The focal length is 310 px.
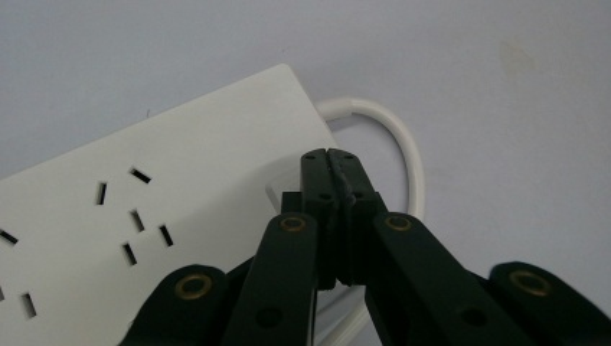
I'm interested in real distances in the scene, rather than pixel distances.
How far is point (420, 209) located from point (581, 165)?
99mm

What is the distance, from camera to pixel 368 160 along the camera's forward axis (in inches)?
5.87

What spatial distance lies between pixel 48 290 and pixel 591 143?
0.829 feet

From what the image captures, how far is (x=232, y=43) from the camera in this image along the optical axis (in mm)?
158

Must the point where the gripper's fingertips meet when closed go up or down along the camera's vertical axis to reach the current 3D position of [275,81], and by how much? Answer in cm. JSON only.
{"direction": "up", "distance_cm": 3.9}

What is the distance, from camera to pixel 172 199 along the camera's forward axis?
4.32 inches

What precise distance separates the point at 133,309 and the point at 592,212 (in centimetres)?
21.2

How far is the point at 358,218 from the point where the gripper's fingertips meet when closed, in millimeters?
33

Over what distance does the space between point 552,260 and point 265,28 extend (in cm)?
18.4

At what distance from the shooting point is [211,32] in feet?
0.520

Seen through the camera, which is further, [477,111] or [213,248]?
[477,111]

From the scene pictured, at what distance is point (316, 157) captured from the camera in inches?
4.09

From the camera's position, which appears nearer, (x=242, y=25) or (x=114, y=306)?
(x=114, y=306)

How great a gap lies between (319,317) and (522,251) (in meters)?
0.103

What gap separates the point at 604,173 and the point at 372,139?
0.128 metres

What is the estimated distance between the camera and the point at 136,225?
10.6 centimetres

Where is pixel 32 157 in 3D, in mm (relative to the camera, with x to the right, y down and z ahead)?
(-118, -7, 134)

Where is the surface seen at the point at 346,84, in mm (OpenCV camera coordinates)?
(21, -45, 160)

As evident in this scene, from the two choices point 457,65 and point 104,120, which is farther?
point 457,65

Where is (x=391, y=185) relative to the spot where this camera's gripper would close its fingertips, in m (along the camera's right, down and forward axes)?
(0.031, 0.004, 0.036)

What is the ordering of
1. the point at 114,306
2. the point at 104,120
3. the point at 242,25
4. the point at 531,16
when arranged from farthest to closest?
the point at 531,16 → the point at 242,25 → the point at 104,120 → the point at 114,306

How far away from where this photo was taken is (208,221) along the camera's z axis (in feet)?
0.359

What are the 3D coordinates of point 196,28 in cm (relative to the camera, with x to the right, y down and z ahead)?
(-5.5, -7.4, 15.8)

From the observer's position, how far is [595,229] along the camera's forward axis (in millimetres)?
157

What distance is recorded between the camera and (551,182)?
0.160m

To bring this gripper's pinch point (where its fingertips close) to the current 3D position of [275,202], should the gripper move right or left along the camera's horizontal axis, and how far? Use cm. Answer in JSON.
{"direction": "left", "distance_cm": 2.1}

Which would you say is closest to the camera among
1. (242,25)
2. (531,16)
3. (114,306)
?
(114,306)
